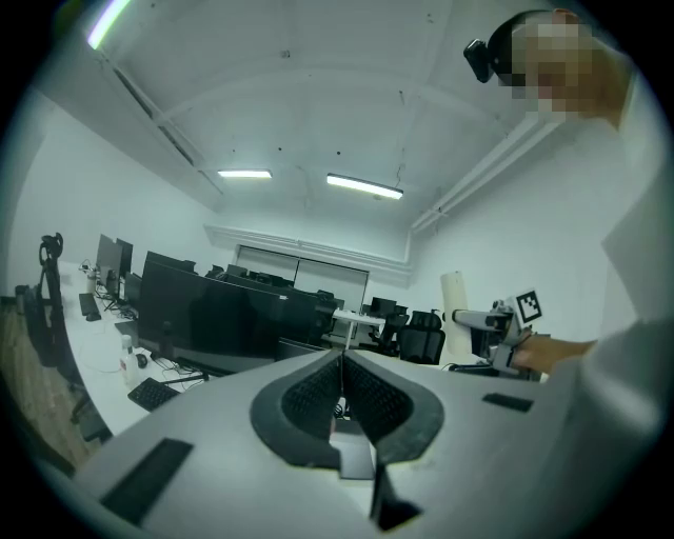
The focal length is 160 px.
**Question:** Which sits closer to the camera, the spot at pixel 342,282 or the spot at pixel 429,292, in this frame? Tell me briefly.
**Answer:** the spot at pixel 429,292

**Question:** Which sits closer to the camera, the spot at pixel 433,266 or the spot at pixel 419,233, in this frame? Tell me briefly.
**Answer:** the spot at pixel 433,266

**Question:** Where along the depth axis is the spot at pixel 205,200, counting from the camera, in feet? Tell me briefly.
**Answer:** Estimated at 10.7 ft.

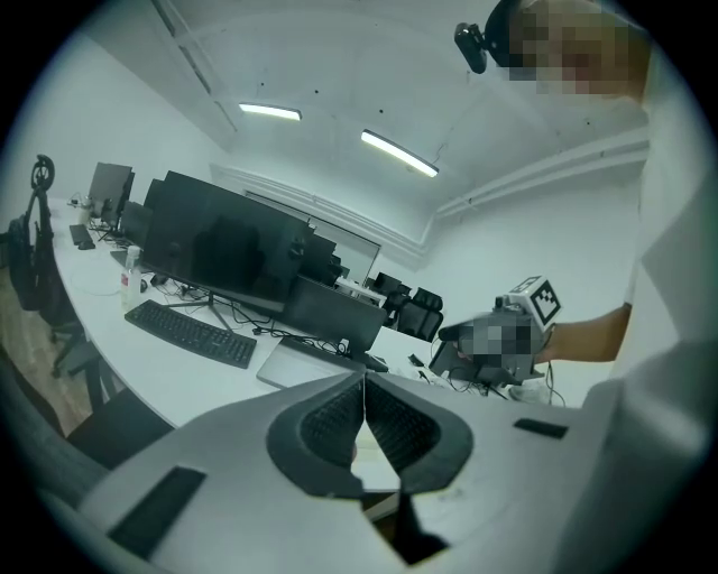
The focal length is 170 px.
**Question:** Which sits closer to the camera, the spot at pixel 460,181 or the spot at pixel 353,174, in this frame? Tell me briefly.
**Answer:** the spot at pixel 460,181

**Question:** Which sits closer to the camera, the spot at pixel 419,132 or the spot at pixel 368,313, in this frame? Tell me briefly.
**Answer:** the spot at pixel 368,313

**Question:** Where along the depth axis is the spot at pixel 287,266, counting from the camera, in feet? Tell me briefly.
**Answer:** Estimated at 1.9 ft.

